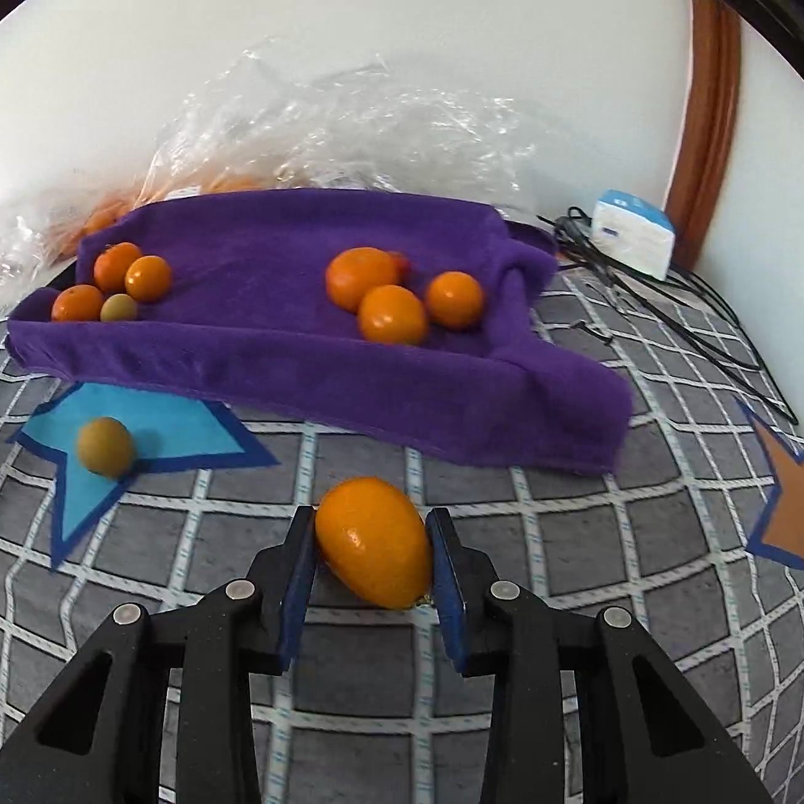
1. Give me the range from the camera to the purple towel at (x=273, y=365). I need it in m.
0.147 m or so.
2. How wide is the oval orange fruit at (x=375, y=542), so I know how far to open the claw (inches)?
Around 1.2 in, I'd say.
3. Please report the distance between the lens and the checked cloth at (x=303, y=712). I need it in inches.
The checked cloth at (x=303, y=712) sits about 3.5 in away.
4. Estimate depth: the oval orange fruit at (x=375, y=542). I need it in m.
Maybe 0.099 m.
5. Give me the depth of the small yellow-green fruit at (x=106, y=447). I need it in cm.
Looks like 12.8 cm.
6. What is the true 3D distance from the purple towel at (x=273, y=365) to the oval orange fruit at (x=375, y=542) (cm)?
8.3 cm or so.
